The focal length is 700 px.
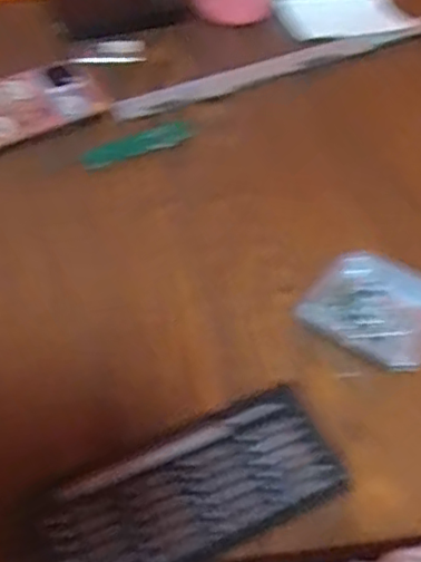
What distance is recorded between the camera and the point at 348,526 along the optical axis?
36.3 cm

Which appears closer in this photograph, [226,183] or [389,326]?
[389,326]

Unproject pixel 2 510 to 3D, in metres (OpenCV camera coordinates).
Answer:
(-0.100, 0.109, 0.339)

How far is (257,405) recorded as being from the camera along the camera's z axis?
0.39 metres

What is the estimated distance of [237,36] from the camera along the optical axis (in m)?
0.59

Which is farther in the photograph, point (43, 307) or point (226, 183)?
point (226, 183)

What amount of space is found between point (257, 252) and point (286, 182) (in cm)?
6.6

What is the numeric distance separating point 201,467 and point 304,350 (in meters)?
0.10

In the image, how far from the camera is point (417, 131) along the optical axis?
0.54 meters

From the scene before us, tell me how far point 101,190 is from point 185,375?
15.7 centimetres

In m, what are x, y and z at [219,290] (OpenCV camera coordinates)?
(0.006, 0.006, 0.443)

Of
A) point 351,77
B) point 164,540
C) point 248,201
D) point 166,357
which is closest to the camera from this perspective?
point 164,540

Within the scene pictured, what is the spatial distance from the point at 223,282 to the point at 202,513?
148mm

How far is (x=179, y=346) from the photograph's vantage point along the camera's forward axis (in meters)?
0.41

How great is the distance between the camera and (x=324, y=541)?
35.7cm

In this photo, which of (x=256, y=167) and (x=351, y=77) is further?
(x=351, y=77)

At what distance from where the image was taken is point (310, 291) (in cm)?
44.1

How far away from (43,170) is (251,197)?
0.15 m

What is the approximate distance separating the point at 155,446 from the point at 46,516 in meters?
0.06

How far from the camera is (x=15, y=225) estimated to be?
0.47 m

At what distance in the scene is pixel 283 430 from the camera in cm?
37.5

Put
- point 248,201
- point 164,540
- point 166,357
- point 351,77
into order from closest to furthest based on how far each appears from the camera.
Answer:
point 164,540 → point 166,357 → point 248,201 → point 351,77

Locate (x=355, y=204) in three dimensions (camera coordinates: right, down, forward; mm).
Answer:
(99, -53, 487)
